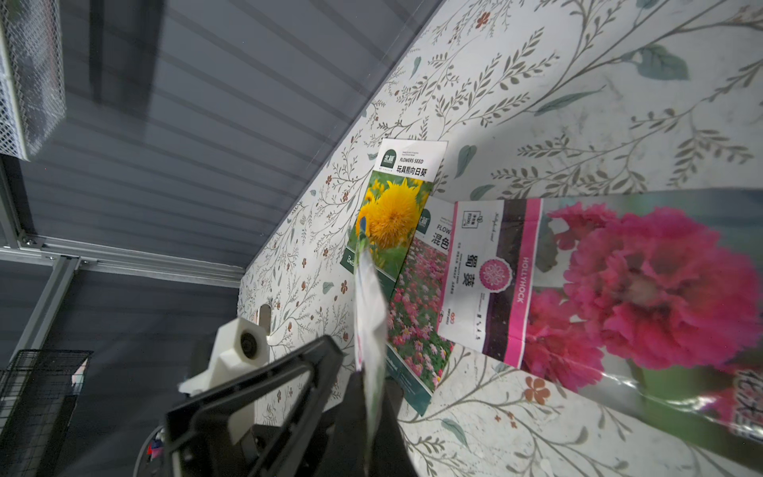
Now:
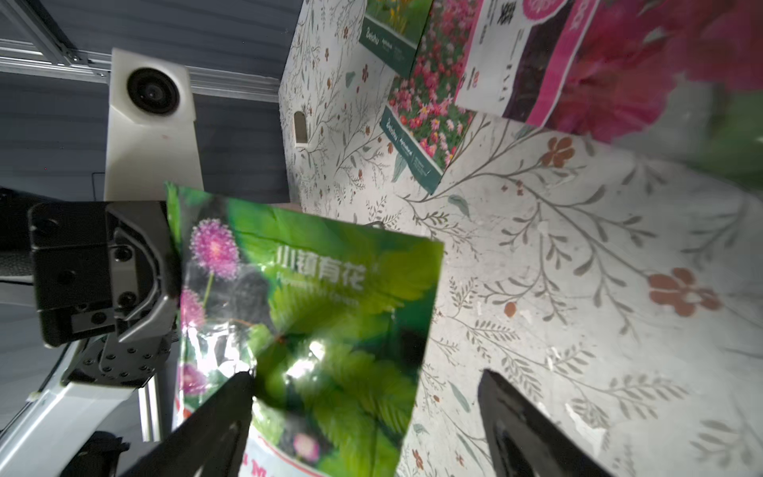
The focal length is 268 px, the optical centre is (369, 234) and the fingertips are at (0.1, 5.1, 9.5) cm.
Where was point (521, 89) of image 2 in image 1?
[493, 334]
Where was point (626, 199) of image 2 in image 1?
[608, 443]
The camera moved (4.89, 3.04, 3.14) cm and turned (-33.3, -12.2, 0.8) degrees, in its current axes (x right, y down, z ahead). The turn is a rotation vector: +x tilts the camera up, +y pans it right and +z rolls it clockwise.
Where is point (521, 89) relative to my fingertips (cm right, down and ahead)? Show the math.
Same point in image 1: (493, 334)
Lens distortion: small, but non-square pixels can throw off triangulation
Estimated depth ≈ 15.5 cm
Right of the camera ≈ 8.9 cm
Down from the camera ≈ -7.8 cm
Offset = (right, down, depth) - fingertips = (8.9, -7.8, 15.5) - (0.1, 5.1, 9.5) = (8.8, -12.9, 6.0) cm
Would the fingertips close on that exact spot? no
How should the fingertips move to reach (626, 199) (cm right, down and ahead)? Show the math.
Same point in image 1: (608, 443)
Lens distortion: small, but non-square pixels can throw off triangulation
Estimated depth ≈ 11.9 cm
Right of the camera ≈ 11.5 cm
Down from the camera ≈ -1.4 cm
Offset = (right, down, depth) - fingertips = (11.5, -1.4, 11.9) - (0.1, 5.1, 9.5) = (11.4, -6.5, 2.4) cm
Would the fingertips close on that exact spot? no
